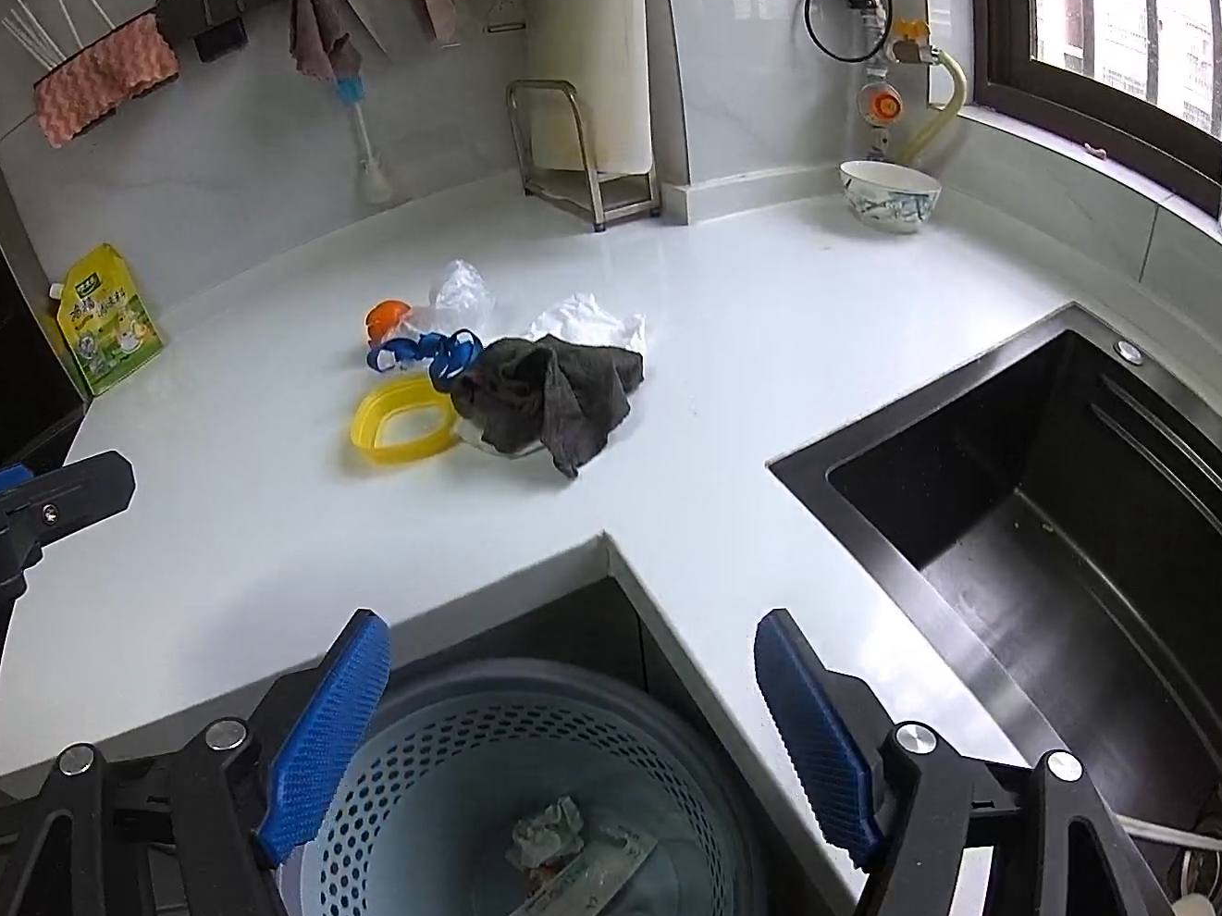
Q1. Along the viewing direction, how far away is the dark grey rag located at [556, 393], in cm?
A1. 29.9 cm

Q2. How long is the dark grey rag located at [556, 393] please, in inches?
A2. 3.7 in

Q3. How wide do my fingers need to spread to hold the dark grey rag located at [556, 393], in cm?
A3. 6.6 cm

